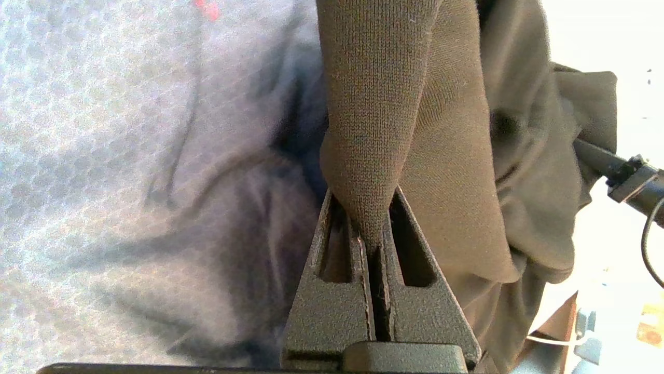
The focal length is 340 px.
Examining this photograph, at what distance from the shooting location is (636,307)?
1.327 metres

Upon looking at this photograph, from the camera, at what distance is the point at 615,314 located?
127.4cm

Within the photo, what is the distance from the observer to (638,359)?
1354 millimetres
